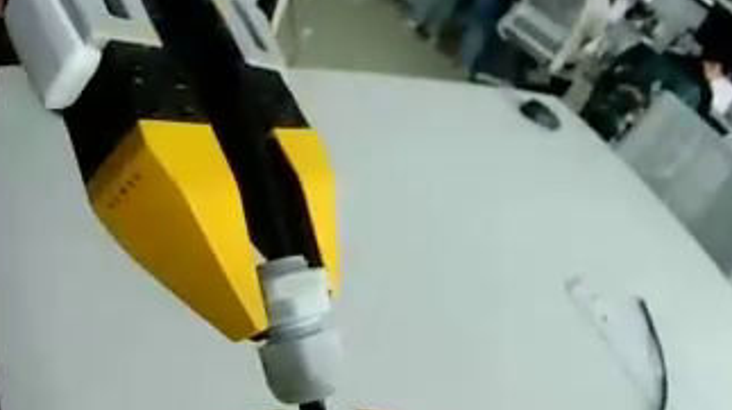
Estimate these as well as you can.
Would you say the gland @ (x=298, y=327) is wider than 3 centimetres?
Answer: no
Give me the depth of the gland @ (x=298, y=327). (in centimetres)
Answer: approx. 10.0 centimetres
